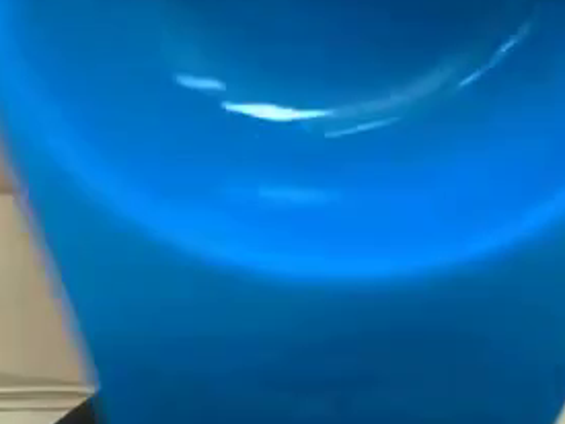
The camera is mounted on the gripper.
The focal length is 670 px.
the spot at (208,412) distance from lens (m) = 0.061
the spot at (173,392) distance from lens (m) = 0.060
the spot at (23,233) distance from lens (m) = 0.126
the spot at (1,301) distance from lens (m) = 0.131
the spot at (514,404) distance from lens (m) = 0.061
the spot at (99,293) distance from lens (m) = 0.057
